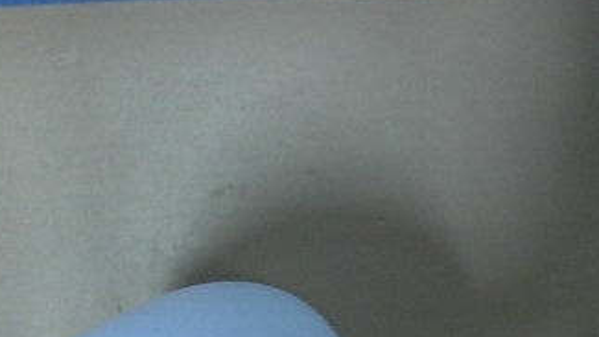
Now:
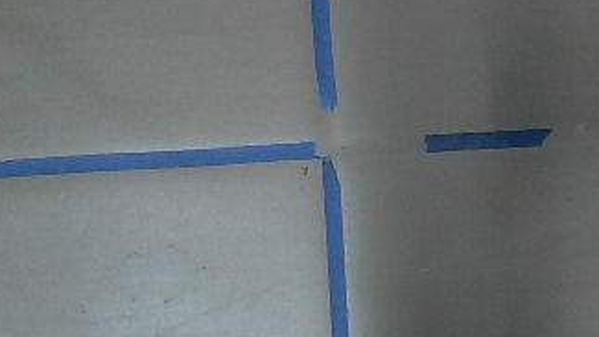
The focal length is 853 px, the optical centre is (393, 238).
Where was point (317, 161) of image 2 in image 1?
out of view
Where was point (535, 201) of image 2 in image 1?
out of view
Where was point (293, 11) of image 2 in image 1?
out of view
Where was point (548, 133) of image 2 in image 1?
out of view
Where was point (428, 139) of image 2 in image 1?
out of view
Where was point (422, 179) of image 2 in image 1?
out of view
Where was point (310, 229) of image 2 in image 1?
out of view
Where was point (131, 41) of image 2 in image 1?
out of view
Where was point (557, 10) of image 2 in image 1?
out of view
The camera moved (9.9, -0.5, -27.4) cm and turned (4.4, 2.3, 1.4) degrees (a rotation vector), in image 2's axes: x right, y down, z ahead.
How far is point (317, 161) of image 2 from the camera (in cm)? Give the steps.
Same point in image 1: out of view, so can't triangulate
Depth by eye: about 49.7 cm
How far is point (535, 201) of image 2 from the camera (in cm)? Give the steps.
Same point in image 1: out of view, so can't triangulate
Depth by eye: about 50.3 cm
